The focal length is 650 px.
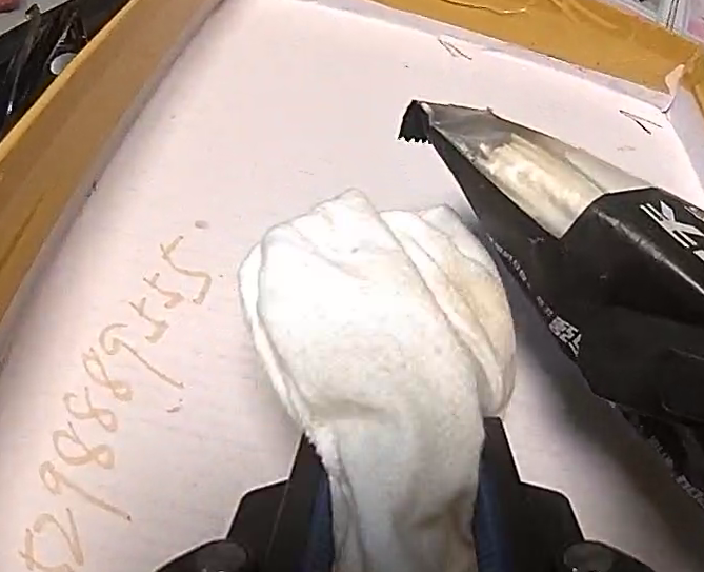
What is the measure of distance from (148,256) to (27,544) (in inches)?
3.16

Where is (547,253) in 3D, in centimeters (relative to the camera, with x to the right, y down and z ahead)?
(3.9, -0.6, 12.6)

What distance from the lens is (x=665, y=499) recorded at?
0.140 metres

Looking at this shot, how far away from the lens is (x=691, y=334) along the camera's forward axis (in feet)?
0.345

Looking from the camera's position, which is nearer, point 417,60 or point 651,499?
point 651,499

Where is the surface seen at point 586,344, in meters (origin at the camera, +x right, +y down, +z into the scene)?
(0.047, 0.012, 0.123)

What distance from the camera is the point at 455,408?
0.361 ft

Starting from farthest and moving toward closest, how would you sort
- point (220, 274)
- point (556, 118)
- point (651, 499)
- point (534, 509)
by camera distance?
point (556, 118)
point (220, 274)
point (651, 499)
point (534, 509)

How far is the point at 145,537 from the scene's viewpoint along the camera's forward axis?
0.116 meters

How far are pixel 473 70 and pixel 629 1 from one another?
21.8 cm

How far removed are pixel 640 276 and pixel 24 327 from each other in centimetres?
13.7

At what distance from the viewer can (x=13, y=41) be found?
0.232 meters

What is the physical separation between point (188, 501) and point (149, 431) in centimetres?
1.8

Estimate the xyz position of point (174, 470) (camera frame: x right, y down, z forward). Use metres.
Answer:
(-0.037, 0.038, 0.127)

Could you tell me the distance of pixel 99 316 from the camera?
147 millimetres

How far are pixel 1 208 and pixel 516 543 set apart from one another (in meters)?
0.119

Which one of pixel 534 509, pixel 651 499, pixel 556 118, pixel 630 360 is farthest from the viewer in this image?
pixel 556 118

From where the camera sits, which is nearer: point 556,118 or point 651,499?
point 651,499

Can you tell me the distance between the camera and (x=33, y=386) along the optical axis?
131 millimetres

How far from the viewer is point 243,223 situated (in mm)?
178

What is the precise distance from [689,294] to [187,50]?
196 mm

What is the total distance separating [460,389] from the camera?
111 millimetres

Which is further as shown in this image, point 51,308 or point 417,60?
point 417,60
